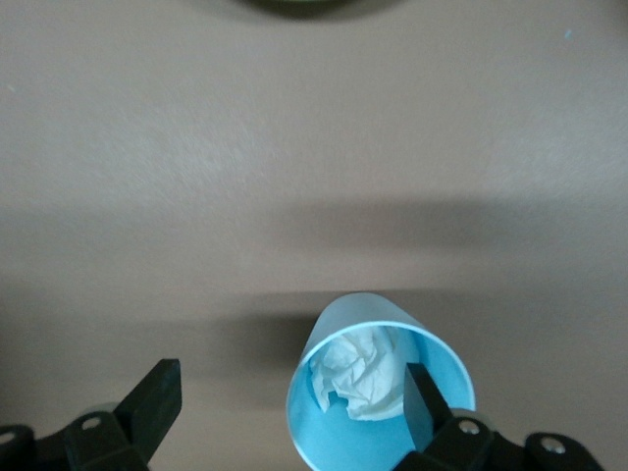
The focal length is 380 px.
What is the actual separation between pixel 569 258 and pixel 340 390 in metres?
0.158

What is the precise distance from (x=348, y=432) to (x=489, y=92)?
0.200 metres

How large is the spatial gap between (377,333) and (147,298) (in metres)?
0.139

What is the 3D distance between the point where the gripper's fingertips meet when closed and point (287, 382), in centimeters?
8.0

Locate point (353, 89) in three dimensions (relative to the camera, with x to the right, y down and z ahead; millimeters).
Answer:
(21, -85, 216)

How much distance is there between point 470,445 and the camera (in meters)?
0.097

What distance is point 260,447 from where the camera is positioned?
24.4 centimetres

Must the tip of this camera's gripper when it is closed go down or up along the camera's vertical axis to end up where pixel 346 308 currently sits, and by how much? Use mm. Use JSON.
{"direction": "up", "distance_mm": 27}

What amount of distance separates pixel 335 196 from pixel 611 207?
165mm

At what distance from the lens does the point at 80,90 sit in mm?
216

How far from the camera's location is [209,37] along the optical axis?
0.697 feet

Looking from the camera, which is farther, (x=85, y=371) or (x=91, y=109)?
(x=85, y=371)

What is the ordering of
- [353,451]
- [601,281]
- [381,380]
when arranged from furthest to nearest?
[601,281]
[381,380]
[353,451]

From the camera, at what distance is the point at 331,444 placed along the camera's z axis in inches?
6.90

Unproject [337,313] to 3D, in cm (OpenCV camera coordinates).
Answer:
(1.0, 3.8, 19.4)

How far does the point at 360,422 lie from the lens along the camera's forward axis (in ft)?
0.642

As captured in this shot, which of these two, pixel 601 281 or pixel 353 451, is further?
pixel 601 281

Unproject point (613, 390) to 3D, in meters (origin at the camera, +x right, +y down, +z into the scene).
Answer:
(0.187, 0.095, 0.238)

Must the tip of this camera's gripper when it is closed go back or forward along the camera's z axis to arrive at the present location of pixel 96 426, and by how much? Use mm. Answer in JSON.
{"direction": "back", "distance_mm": 61}

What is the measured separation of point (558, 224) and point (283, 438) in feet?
0.709

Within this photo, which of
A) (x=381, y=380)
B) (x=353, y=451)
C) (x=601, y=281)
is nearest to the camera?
(x=353, y=451)

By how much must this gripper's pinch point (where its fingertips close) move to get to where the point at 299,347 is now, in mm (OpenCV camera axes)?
(0, 5, 71)

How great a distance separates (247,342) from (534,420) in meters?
0.189

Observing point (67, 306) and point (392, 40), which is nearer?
point (392, 40)

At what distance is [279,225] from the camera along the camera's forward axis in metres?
0.226

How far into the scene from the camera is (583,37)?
21.2cm

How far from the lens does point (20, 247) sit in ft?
0.748
